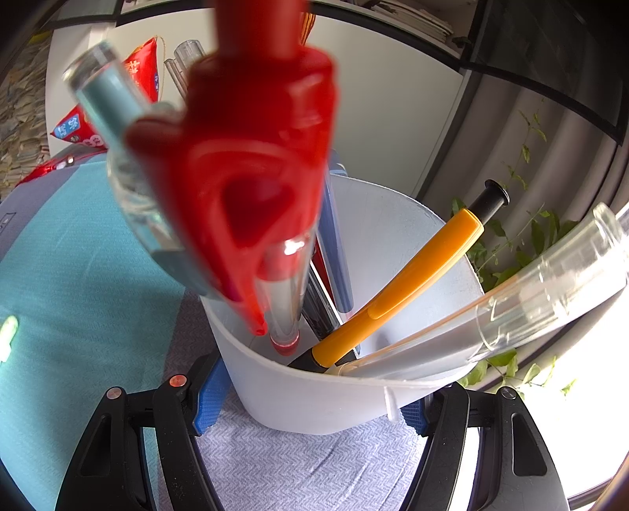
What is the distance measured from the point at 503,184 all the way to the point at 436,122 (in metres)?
0.27

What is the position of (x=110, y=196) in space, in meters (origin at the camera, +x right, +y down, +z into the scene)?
(-0.214, -0.077, 0.181)

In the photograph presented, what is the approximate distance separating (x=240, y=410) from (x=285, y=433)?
2.4 centimetres

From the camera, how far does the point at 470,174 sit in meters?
0.56

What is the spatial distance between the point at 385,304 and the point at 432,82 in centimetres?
71.8

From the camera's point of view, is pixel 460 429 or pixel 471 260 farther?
pixel 471 260

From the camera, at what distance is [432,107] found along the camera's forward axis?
0.51 m

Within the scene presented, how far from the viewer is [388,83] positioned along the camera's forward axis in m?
0.47

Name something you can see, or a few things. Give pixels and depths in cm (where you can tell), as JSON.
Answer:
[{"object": "tablecloth", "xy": [79, 283]}, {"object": "white pen cup", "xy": [322, 397]}, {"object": "orange pen", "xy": [405, 283], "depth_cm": 6.1}]

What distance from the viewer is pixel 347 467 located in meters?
0.09

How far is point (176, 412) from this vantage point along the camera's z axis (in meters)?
0.06

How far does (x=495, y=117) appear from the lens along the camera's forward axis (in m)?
0.43

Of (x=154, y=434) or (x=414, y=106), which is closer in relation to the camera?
(x=154, y=434)

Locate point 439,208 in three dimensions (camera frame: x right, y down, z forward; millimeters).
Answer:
(409, -198, 693)

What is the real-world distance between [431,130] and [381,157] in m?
0.18

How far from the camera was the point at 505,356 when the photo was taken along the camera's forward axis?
1.106 ft

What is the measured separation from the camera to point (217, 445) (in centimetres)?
8.3

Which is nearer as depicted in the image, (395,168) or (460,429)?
(460,429)
